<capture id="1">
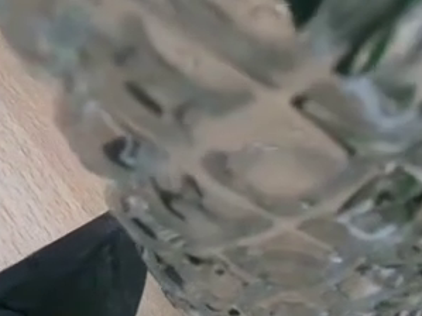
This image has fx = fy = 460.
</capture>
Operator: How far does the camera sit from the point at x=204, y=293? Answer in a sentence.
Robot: The camera is separated from the point at x=204, y=293 by 8.1 cm.
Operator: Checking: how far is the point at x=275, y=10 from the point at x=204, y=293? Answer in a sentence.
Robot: The straight-line distance between the point at x=275, y=10 and the point at x=204, y=293 is 5.5 cm.
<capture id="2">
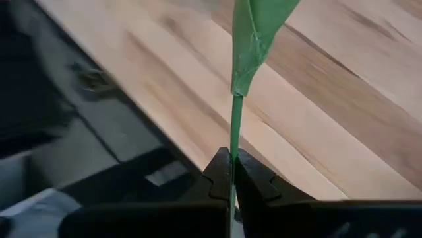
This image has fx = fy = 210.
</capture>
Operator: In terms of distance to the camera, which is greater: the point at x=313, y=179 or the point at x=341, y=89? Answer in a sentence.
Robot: Of the point at x=313, y=179 and the point at x=341, y=89, the more remote from the camera is the point at x=313, y=179.
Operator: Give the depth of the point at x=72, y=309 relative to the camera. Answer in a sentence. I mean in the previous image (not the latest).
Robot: The point at x=72, y=309 has a depth from the camera of 7.2 cm.
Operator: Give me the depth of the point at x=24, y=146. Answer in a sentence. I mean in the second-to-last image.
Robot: The camera sees the point at x=24, y=146 at a depth of 16.6 cm.
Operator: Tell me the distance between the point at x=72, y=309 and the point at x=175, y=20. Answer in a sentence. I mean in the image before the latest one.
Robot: As the crow flies, the point at x=72, y=309 to the point at x=175, y=20 is 4.9 cm.
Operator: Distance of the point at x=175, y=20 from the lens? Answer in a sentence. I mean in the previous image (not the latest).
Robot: Along the camera's viewing axis, the point at x=175, y=20 is 4.4 cm out.
